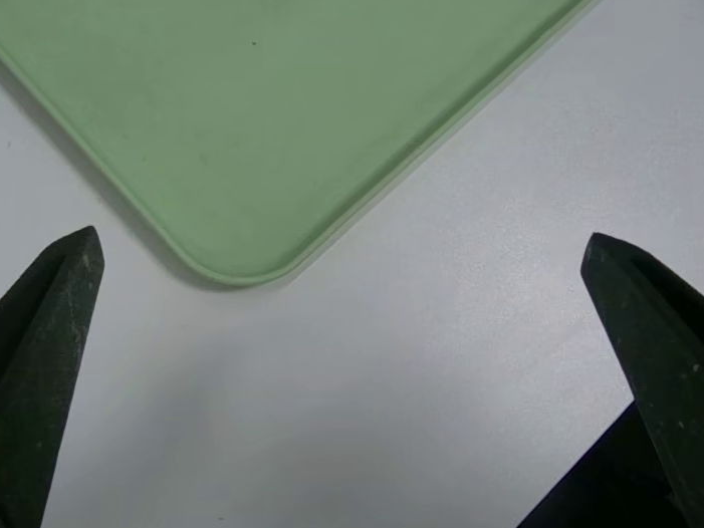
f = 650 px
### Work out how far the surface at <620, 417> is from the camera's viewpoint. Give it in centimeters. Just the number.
29.7

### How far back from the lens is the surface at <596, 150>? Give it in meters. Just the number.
0.310

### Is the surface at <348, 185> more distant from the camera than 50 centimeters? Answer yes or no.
no

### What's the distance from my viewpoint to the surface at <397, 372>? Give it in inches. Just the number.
10.8

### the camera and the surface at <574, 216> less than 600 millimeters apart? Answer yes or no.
yes

